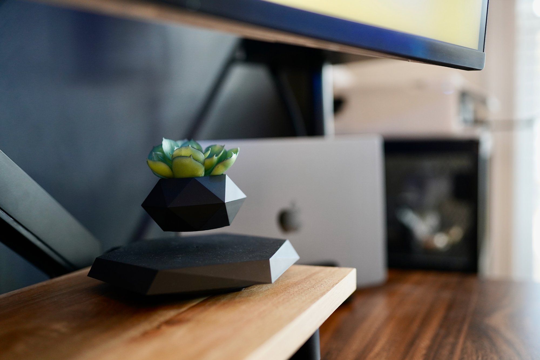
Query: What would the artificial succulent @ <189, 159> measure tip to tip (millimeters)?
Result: 79
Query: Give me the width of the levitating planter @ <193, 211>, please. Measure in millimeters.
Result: 149
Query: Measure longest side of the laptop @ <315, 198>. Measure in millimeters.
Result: 288
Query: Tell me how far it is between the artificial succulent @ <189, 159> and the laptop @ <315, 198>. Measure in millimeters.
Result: 352
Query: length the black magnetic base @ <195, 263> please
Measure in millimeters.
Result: 174
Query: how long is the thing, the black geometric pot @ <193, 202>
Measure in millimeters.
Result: 88
